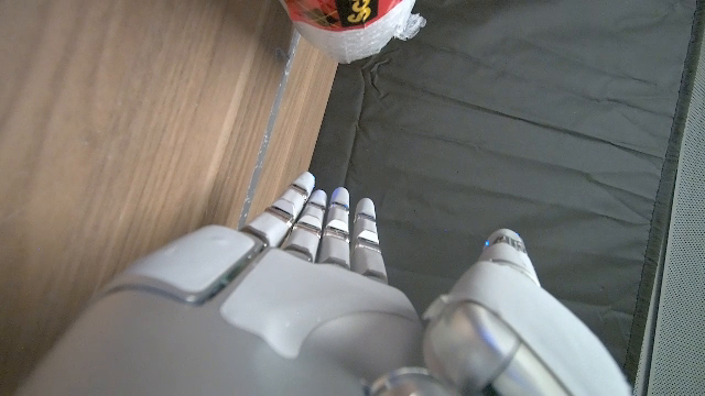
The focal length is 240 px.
The z-distance from the camera to the bubble wrap roll at (353, 22) is 168 millimeters.
Pixel (164, 176) lies at roughly 148 millimeters from the camera.
Comparing pixel (151, 227) and pixel (88, 215), the more distant object is pixel (151, 227).
The camera sees pixel (307, 19) at a depth of 172 millimeters.
From the lens, pixel (544, 237) is about 562 millimeters away.
The distance between the lens and pixel (437, 70) is 576 millimeters.
In this image, the depth of pixel (505, 161) is roughly 569 millimeters.
